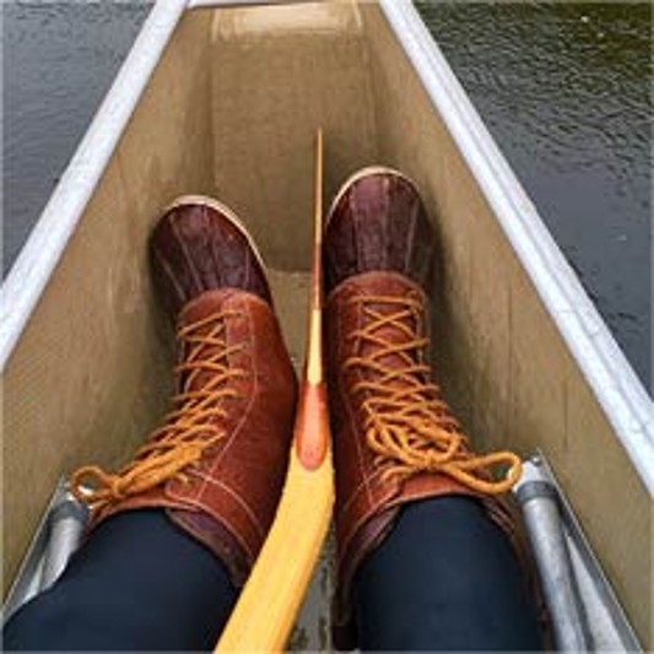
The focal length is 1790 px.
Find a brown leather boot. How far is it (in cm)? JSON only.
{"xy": [387, 377], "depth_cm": 139.2}
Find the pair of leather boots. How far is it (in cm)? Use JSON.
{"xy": [260, 384], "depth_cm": 140.9}
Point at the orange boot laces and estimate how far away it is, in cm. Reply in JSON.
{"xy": [176, 426], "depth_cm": 135.1}
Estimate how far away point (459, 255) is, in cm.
150.9
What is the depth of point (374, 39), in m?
1.765
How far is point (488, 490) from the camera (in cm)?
125.0
